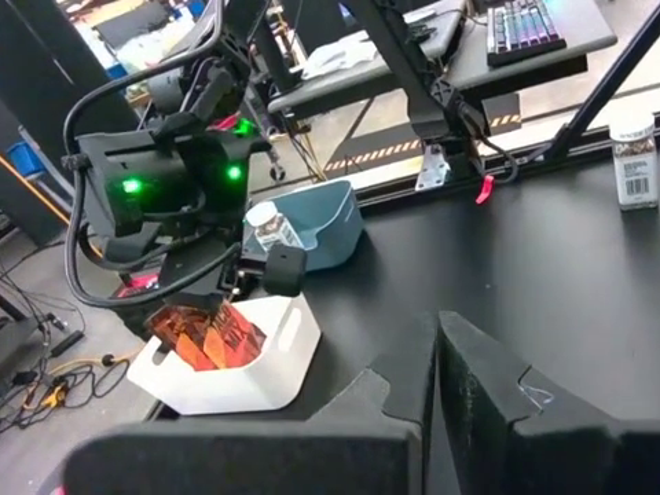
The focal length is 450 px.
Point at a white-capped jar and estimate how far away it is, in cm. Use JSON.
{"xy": [633, 139], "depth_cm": 49.2}
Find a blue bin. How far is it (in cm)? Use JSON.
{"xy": [310, 204], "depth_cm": 76.1}
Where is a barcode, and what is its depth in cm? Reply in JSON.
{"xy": [640, 184], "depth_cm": 51.9}
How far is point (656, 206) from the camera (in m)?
0.529
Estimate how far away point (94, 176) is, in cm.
32.4
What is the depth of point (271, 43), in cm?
108.2
